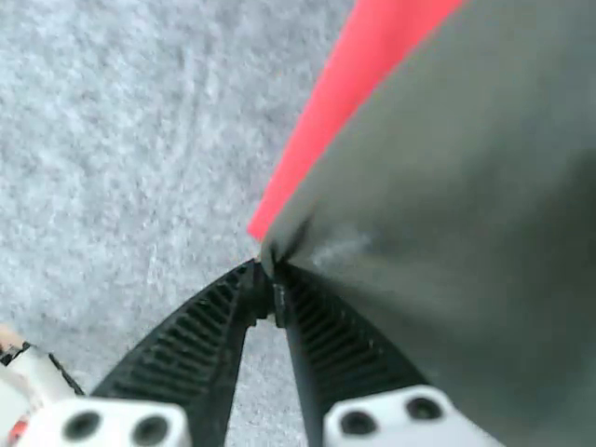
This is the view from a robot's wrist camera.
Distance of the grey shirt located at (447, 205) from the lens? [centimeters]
12.5 cm.

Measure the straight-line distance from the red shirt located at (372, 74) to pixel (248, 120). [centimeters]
4.6 cm.

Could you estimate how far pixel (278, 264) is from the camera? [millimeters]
138 mm.

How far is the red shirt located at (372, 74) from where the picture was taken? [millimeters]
114 mm.

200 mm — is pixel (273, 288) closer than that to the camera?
Yes.

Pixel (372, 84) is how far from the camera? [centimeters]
11.5 cm.

